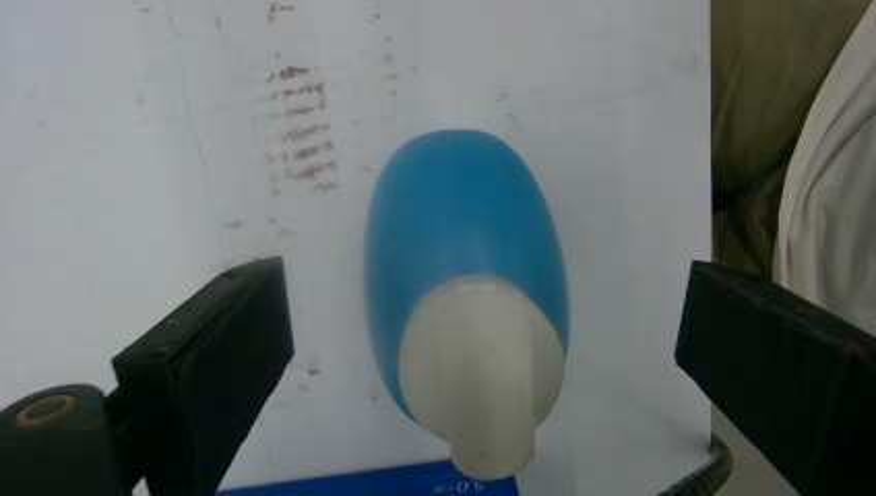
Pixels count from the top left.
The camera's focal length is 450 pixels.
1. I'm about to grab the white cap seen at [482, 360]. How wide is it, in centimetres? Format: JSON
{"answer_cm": 3.1}
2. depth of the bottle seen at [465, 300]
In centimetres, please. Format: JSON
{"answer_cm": 8.6}
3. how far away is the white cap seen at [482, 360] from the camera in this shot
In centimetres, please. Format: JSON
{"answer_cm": 7.9}
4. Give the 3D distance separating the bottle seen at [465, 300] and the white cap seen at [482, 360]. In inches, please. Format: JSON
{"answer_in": 0.5}
